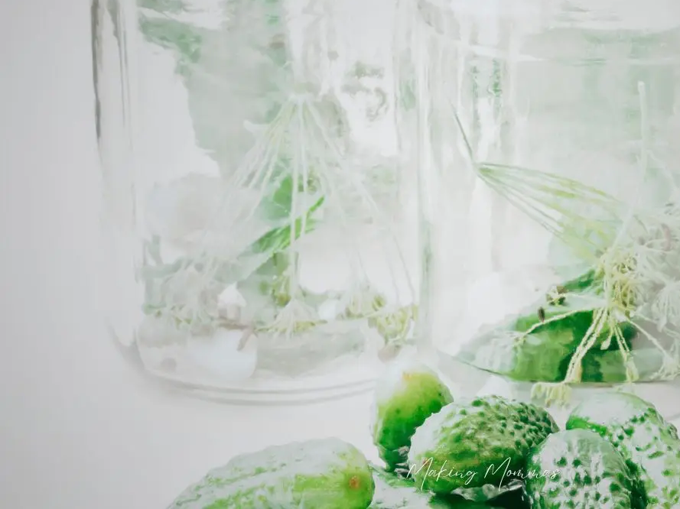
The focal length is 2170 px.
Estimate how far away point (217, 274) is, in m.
0.711
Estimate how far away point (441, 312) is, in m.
0.715
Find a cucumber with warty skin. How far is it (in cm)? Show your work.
Pixel: (478, 444)
Endpoints: (411, 467), (552, 419)
Span in the image = √((552 - 411)² + (467 - 419)²) = 149 px
Physical span ≈ 4.3 cm
Distance from the camera = focal length · physical span / span in the image = 2170 · 4.3 / 149 = 62.6 cm
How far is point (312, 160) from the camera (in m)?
0.708
